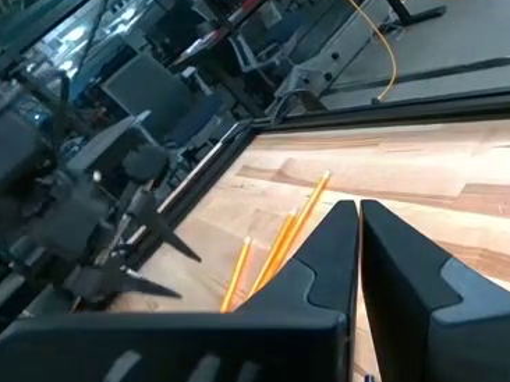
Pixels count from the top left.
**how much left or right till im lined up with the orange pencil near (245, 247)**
Roughly 9.2 cm to the left.

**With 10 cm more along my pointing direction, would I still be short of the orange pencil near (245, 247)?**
yes

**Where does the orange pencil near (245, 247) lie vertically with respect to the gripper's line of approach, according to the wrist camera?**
Looks like 24.0 cm down.

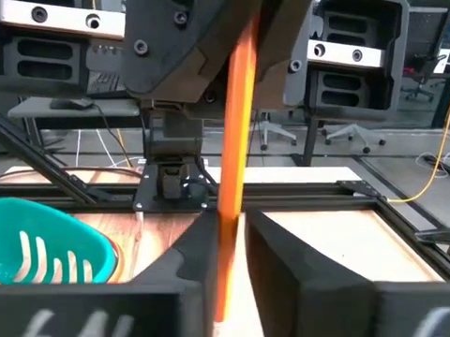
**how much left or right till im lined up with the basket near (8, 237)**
Roughly 24.7 cm to the left.

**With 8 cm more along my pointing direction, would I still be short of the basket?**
yes

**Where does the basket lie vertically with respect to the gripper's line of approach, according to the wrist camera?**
Looks like 14.7 cm down.

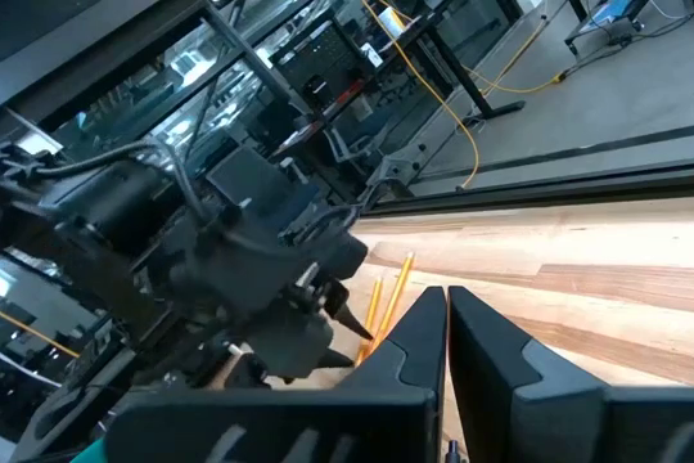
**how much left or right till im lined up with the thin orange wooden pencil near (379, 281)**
Roughly 4.7 cm to the left.

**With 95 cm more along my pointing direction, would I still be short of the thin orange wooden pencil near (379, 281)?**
no

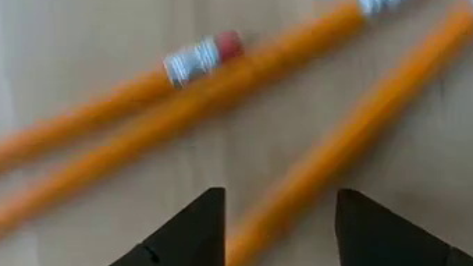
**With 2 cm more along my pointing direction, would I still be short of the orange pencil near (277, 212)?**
no

